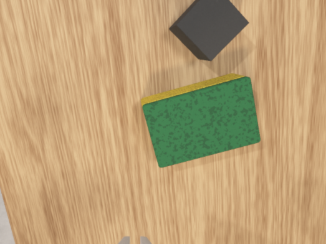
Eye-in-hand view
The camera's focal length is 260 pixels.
In the wrist view, how should the gripper be shifted to sit in line with the sponge at [201, 119], in centimetres? -> Right: 5.9 cm / up: 2.6 cm.
How far in front of the tool tip does the cube at [209, 24] sit along the tool axis, ignoring sideways offset, in centimetres? -> 11.6 cm.
Relative to the hand, does the cube at [209, 24] fall on the left or right? -> Right.
From the gripper's perspective, how far above or below its aim is the cube at [209, 24], in centimetres? -> Up: 10.6 cm.
What's the approach distance from the fingertips to the sponge at [201, 119], in centimetres? -> 11.9 cm.
